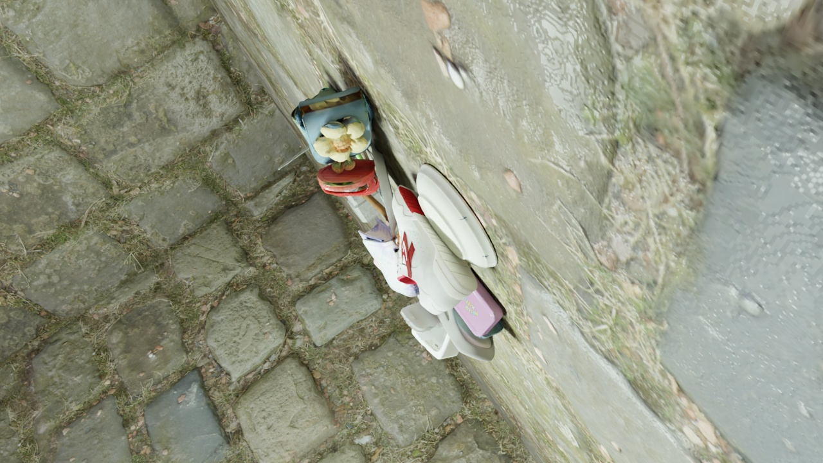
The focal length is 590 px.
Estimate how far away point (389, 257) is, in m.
1.242
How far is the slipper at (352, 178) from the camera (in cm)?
109.2
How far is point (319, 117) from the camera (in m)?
0.926
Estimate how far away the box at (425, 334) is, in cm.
122.3
